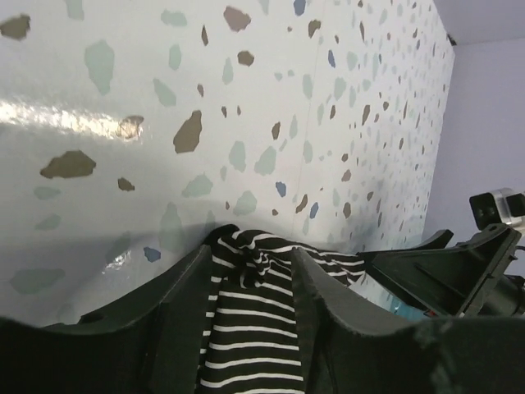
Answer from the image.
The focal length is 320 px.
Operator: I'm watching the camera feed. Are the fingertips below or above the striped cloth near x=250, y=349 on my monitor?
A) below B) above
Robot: B) above
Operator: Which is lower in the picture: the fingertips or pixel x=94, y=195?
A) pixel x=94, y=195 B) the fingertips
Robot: B) the fingertips
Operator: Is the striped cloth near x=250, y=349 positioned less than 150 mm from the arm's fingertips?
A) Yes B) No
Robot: A) Yes
